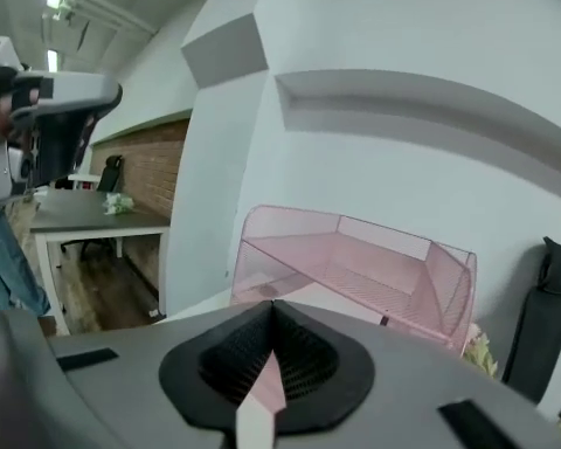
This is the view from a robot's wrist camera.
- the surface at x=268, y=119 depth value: 22.3 inches.
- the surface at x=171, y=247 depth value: 30.4 inches.
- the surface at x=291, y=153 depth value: 26.3 inches.
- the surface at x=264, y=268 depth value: 10.0 inches.
